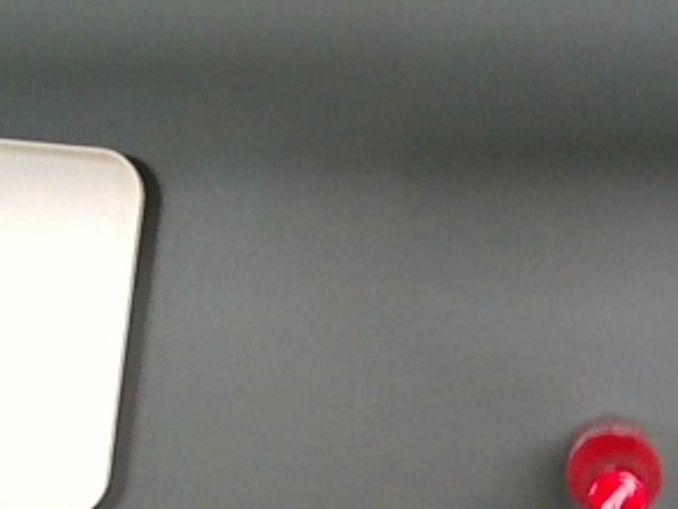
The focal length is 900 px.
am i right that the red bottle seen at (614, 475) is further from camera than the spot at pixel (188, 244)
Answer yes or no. No.
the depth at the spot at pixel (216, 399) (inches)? 25.7 in.
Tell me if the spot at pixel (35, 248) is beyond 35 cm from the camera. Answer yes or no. Yes.
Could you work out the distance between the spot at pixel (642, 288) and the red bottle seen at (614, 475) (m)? 0.206 m.
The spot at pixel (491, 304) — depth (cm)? 60.8 cm.
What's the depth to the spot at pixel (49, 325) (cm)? 69.2 cm.
